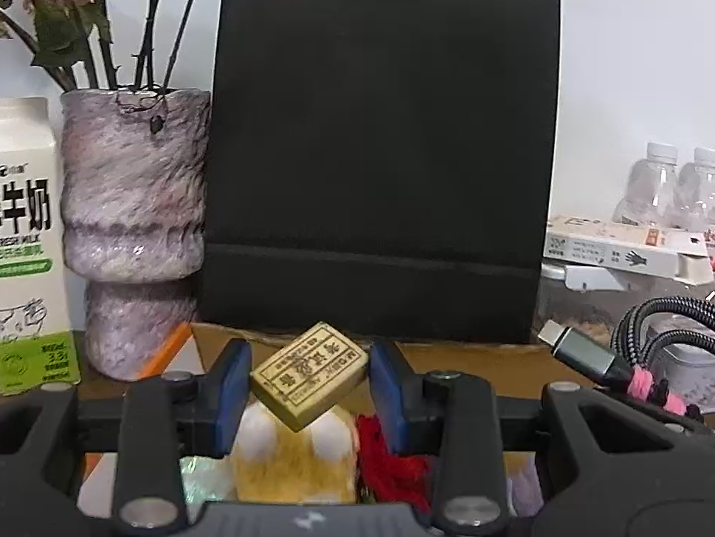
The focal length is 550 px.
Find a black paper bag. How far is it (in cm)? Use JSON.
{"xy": [381, 138], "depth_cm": 38.1}
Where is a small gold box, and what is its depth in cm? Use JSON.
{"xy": [312, 371], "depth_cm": 13.7}
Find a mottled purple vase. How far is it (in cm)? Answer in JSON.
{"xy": [131, 205], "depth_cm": 38.4}
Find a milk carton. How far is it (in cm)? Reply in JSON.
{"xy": [12, 199], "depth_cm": 36.1}
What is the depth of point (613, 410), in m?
0.084
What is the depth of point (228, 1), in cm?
37.6
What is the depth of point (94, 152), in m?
0.378
